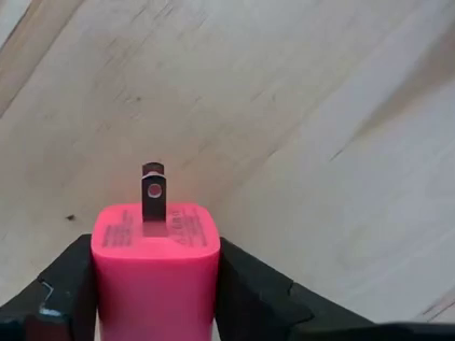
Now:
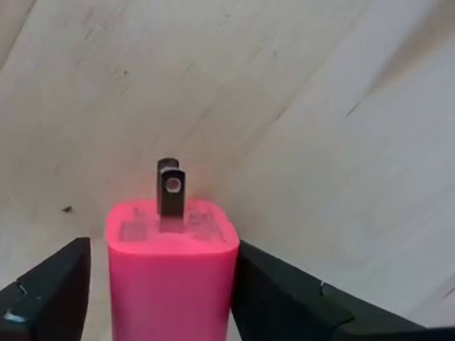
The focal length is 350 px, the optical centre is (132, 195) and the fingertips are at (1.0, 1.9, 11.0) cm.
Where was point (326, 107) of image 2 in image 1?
[315, 148]
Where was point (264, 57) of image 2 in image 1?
[264, 99]
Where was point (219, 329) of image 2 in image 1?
[203, 332]
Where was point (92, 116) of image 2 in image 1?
[102, 134]
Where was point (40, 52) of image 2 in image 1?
[62, 72]
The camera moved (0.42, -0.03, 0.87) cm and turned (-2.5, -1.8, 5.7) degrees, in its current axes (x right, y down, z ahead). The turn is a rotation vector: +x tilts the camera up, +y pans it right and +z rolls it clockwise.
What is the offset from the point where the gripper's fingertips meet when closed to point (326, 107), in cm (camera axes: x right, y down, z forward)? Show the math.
Match in image 1: (315, 148)
Lens distortion: small
Corrected for the turn = (315, 148) rotated by (2.5, 1.8, -5.7) degrees = (324, 112)
Disparity in y = 112 − 107 = 5 px, too small to triangulate
Depth ≈ 10.4 cm
Right of the camera = (x − centre x) × depth ÷ focal length = (326 − 132) × 10.4 ÷ 350 = 5.8 cm
Down from the camera = (y − centre y) × depth ÷ focal length = (107 − 195) × 10.4 ÷ 350 = -2.6 cm
Offset = (right, down, depth) − fingertips = (5.8, -2.6, 10.4) − (1.0, 1.9, 11.0) = (4.8, -4.5, -0.6) cm
Between the fingers? no
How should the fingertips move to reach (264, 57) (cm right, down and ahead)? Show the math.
Match in image 1: (264, 99)
Lens distortion: small
Corrected for the turn = (264, 99) rotated by (2.5, 1.8, -5.7) degrees = (267, 68)
Disparity in y = 68 − 57 = 11 px
Pixels from centre = 68 − 195 = -127 px
Depth = (focal length × move down − pixels from centre × move ahead) ÷ disparity = (350 × (-0.03) − (-127) × 0.87) ÷ 11 = (-10.5 − (-110.49)) ÷ 11 = 99.99 ÷ 11 = 9.1 cm
Right of the camera = (x − centre x) × depth ÷ focal length = (264 − 132) × 9.1 ÷ 350 = 3.4 cm
Down from the camera = (y − centre y) × depth ÷ focal length = (57 − 195) × 9.1 ÷ 350 = -3.6 cm
Offset = (right, down, depth) − fingertips = (3.4, -3.6, 9.1) − (1.0, 1.9, 11.0) = (2.4, -5.5, -1.9) cm
Between the fingers? no
